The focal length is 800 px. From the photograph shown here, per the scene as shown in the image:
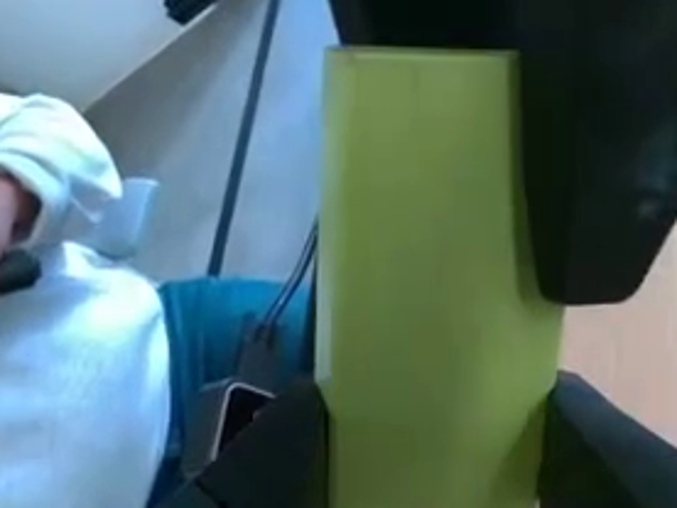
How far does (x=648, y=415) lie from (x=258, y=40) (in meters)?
2.620

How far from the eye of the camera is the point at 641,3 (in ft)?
0.261

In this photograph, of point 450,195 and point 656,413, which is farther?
point 656,413

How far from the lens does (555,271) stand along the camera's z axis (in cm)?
9.0

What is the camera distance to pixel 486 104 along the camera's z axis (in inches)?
3.46

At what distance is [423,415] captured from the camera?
0.095 metres

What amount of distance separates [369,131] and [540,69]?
0.019 metres

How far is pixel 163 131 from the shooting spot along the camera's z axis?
3.053 metres

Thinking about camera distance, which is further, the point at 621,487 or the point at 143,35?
the point at 143,35

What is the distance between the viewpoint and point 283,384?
393 mm

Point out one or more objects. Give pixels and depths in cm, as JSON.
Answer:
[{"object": "light green block", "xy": [437, 288], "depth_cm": 9.2}]

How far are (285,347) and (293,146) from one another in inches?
74.86

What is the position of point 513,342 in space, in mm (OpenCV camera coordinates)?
(21, 11, 94)

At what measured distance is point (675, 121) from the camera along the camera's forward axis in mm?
86

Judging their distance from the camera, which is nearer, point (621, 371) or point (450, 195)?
point (450, 195)

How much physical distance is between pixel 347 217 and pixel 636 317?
225mm

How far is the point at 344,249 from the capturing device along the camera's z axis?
9.1 cm

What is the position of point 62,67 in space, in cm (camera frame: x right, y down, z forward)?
(-118.8, -80.1, 344.9)
